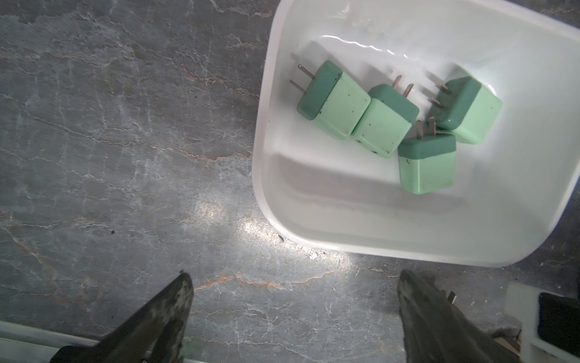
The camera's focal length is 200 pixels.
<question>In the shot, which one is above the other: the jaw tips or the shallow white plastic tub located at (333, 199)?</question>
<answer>the shallow white plastic tub located at (333, 199)</answer>
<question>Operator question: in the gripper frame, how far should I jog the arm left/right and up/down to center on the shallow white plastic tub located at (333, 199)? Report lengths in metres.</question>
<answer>right 0.042 m, down 0.022 m</answer>
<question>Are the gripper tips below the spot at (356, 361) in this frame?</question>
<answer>no</answer>
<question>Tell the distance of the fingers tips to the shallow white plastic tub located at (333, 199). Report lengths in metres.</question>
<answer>0.119 m</answer>
